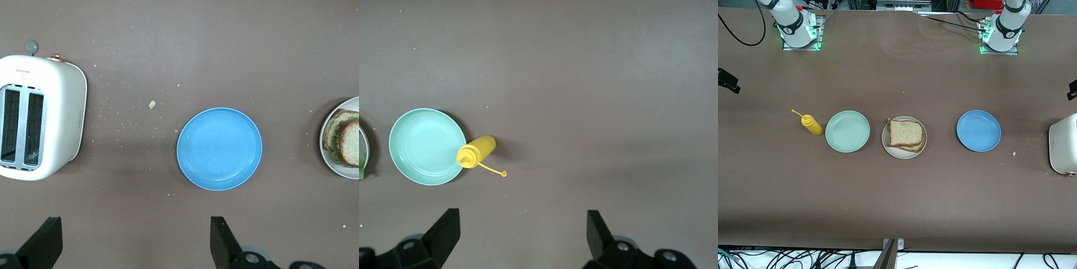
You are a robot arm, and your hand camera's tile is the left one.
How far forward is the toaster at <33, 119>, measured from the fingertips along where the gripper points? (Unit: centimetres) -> 30.5 cm along the approach axis.
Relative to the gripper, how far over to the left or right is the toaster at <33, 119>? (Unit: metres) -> Approximately 0.212 m left.
